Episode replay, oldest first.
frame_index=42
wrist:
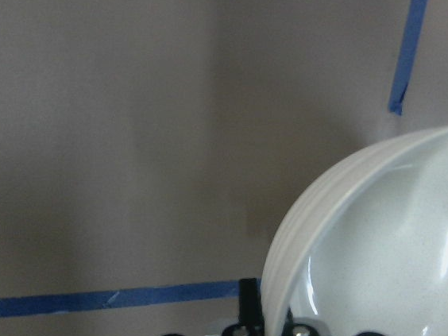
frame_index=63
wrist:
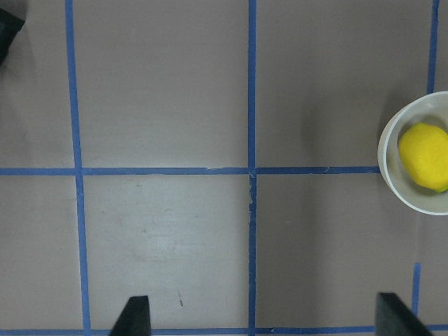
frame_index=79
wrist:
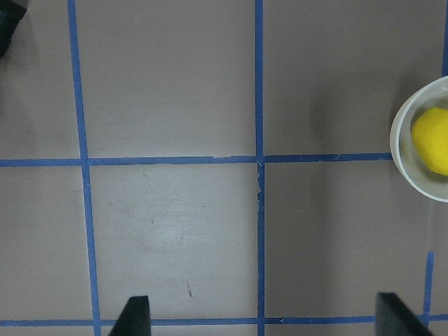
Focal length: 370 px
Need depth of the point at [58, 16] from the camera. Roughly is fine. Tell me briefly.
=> 48 cm or so.
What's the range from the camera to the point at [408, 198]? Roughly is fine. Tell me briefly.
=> Somewhere near 50 cm.
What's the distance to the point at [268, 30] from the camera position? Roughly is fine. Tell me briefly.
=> It's 47 cm away.
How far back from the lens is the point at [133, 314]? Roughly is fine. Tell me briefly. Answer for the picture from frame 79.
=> Around 13 cm.
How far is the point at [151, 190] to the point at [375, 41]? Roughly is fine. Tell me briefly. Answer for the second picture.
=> roughly 36 cm
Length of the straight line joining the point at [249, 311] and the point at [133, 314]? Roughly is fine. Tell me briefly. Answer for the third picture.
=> It's about 44 cm.
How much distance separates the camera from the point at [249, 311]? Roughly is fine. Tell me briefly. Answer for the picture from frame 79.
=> 54 cm from the camera.
